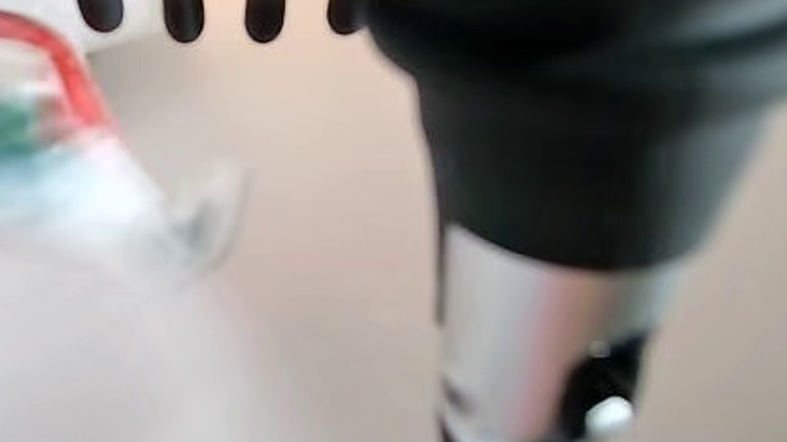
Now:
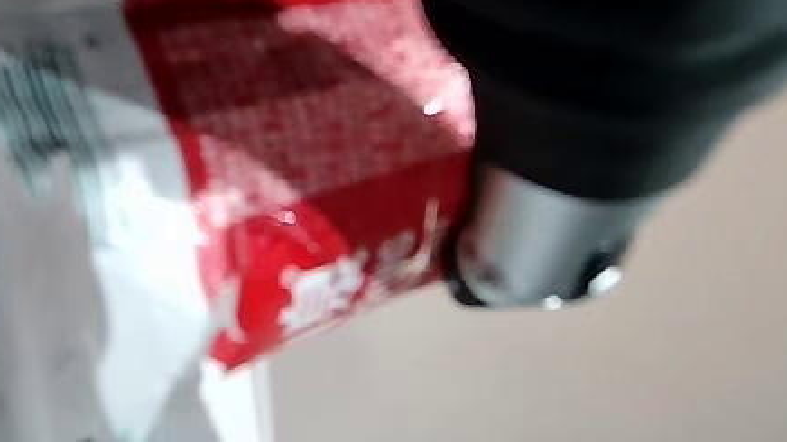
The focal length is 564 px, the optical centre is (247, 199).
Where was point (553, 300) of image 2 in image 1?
on the gripper
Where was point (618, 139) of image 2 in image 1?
on the gripper
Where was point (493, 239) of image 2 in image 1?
on the gripper
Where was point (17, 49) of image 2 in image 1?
moved
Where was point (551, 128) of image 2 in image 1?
on the gripper
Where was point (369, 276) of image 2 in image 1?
moved
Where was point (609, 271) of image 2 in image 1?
on the gripper
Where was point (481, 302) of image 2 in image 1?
on the gripper
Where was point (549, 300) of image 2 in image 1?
on the gripper
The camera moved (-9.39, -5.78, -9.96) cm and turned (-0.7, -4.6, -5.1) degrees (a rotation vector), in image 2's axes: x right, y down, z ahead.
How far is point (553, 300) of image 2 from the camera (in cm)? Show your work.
Same point in image 1: it moves with the camera, so can't triangulate
Estimated depth ≈ 9.1 cm
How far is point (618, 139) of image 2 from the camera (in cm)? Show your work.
Same point in image 1: it moves with the camera, so can't triangulate
Estimated depth ≈ 6.2 cm
